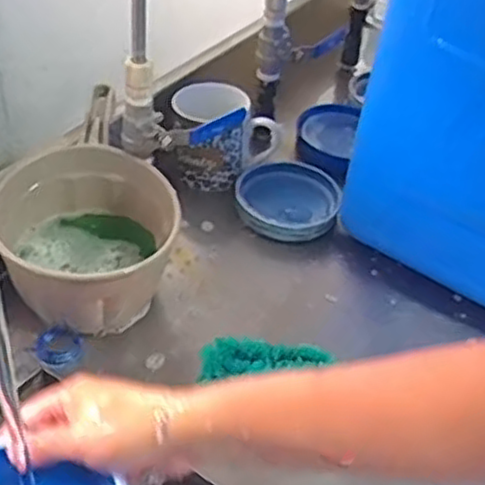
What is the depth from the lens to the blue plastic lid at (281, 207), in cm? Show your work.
Edges: (234, 200), (341, 200)
Actual size across the line of sight ~ 12.3 cm
Apparent size = 341 - 234 = 107 px
Focal length ~ 720 px
Distance from the camera = focal length * actual size / apparent size = 720 * 12.3 / 107 = 82.8 cm
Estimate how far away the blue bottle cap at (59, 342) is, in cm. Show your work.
Edges: (34, 345), (83, 345)
Actual size across the line of sight ~ 4.4 cm
Apparent size = 83 - 34 = 49 px
Distance from the camera = focal length * actual size / apparent size = 720 * 4.4 / 49 = 64.7 cm
